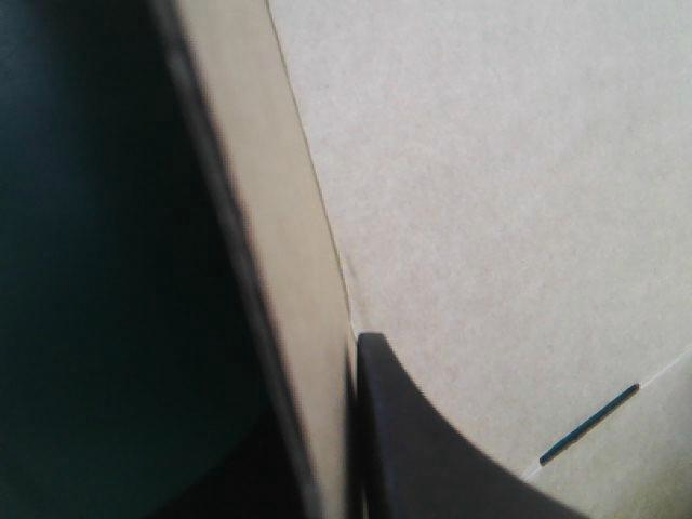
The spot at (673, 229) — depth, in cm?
23 cm.
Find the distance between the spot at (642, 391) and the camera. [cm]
24 cm.
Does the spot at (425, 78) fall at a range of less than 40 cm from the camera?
Yep.
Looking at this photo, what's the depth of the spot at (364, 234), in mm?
156 mm.
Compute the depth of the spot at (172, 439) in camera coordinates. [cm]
13 cm.
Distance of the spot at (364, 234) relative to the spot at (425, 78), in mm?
49 mm.
